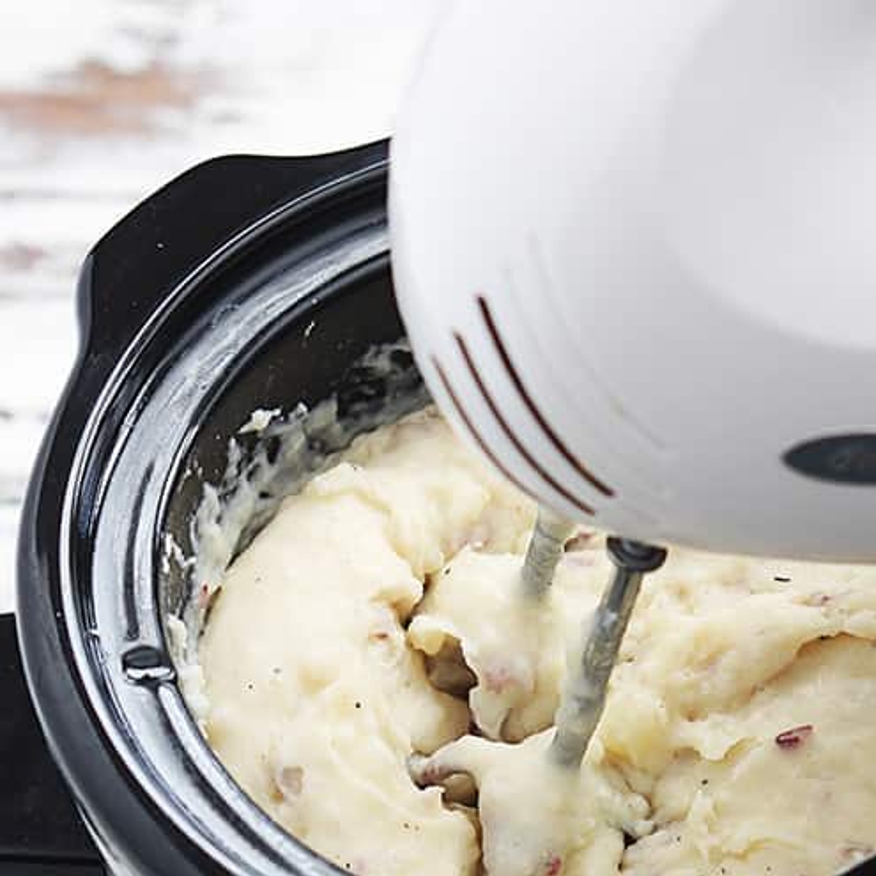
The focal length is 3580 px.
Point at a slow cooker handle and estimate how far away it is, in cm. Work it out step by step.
Pixel: (195, 232)
Endpoints: (78, 307), (383, 140)
Apparent size = √((383 − 78)² + (307 − 140)²) = 348 px
True size ≈ 7.7 cm
Distance = focal length × true size ÷ apparent size = 3580 × 7.7 ÷ 348 = 79.2 cm
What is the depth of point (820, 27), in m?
0.616
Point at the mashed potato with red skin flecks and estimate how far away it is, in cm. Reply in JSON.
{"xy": [675, 745], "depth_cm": 80.1}
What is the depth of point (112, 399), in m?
0.775
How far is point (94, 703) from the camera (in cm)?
72.7
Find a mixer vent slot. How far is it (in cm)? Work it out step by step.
Pixel: (533, 406)
Endpoints: (476, 298), (604, 496)
Apparent size = √((604 − 476)² + (496 − 298)²) = 236 px
True size ≈ 4.2 cm
Distance = focal length × true size ÷ apparent size = 3580 × 4.2 ÷ 236 = 63.7 cm
